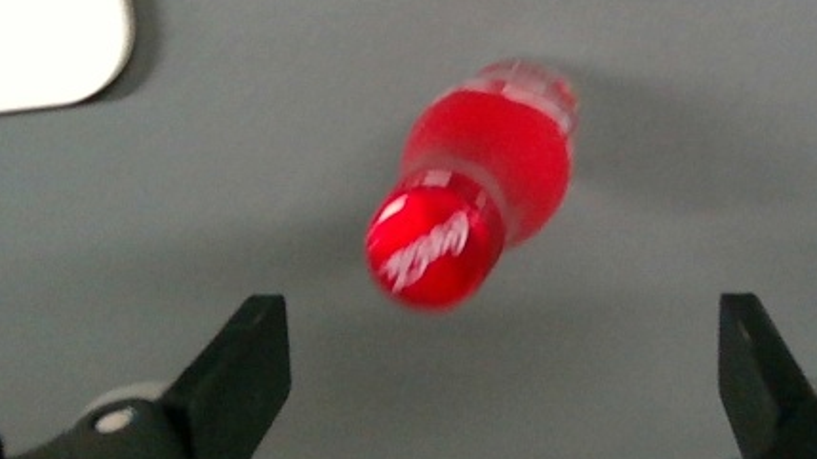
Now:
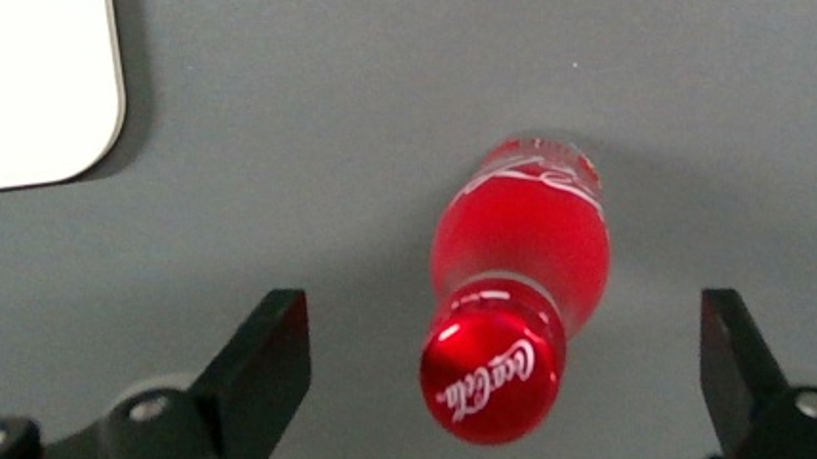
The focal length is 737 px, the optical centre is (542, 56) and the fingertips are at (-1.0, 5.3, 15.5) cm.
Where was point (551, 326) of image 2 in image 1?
[485, 212]
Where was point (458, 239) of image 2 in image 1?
[421, 138]
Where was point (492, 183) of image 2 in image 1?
[457, 94]
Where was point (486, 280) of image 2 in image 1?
[428, 171]
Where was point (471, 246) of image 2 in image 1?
[430, 143]
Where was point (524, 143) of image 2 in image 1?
[502, 67]
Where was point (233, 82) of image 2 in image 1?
[232, 12]
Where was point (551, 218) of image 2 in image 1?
[506, 125]
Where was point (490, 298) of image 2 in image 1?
[432, 182]
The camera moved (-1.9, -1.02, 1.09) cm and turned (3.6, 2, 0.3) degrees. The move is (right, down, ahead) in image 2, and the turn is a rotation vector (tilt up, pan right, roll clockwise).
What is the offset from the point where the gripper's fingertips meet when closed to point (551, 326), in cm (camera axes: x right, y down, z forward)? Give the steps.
In image 1: (485, 212)
Lens distortion: small
Corrected for the turn = (485, 212) rotated by (-3.6, -2, -0.3) degrees = (459, 262)
Shift in x = 459 - 551 = -92 px
Pixels from centre = 459 - 542 = -83 px
Depth = (focal length * move right - pixels from centre * move ahead) / shift = (737 * (-1.9) - (-83) * 1.09) / (-92) = (-1400.3 - (-90.47)) / (-92) = -1309.83 / (-92) = 14.2 cm
Right of the camera = (x - centre x) * depth / focal length = (551 - 542) * 14.2 / 737 = 0.2 cm
Down from the camera = (y - centre y) * depth / focal length = (326 - 56) * 14.2 / 737 = 5.2 cm
Offset = (right, down, depth) - fingertips = (0.2, 5.2, 14.2) - (-1.0, 5.3, 15.5) = (1.2, -0.1, -1.3) cm
Between the fingers? yes
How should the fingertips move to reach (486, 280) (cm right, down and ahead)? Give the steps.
In image 1: (428, 171)
Lens distortion: small
Corrected for the turn = (428, 171) rotated by (-3.6, -2, -0.3) degrees = (401, 221)
Shift in x = 401 - 486 = -85 px
Pixels from centre = 401 - 542 = -141 px
Depth = (focal length * move right - pixels from centre * move ahead) / shift = (737 * (-1.9) - (-141) * 1.09) / (-85) = (-1400.3 - (-153.69)) / (-85) = -1246.61 / (-85) = 14.7 cm
Right of the camera = (x - centre x) * depth / focal length = (486 - 542) * 14.7 / 737 = -1.1 cm
Down from the camera = (y - centre y) * depth / focal length = (280 - 56) * 14.7 / 737 = 4.5 cm
Offset = (right, down, depth) - fingertips = (-1.1, 4.5, 14.7) - (-1.0, 5.3, 15.5) = (-0.1, -0.8, -0.8) cm
Between the fingers? yes
